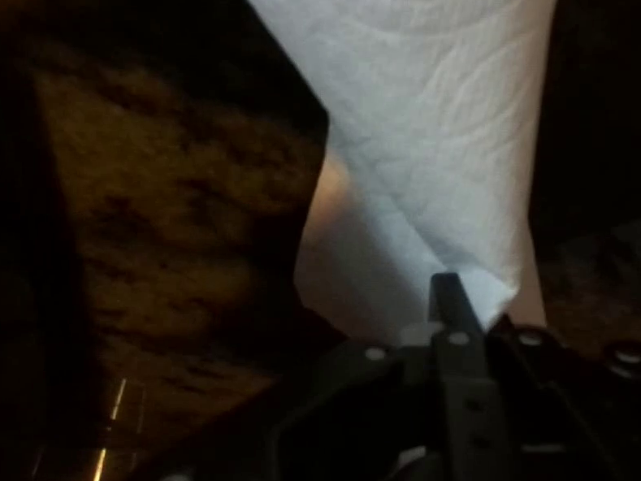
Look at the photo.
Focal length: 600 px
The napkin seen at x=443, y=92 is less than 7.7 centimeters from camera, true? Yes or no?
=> no
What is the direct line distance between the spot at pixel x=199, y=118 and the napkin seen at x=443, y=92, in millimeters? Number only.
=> 88
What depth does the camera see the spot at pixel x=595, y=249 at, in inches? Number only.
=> 10.6
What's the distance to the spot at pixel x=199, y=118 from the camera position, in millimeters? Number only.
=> 202
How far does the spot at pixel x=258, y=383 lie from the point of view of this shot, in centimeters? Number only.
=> 33.5
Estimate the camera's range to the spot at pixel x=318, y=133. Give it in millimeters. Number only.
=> 210
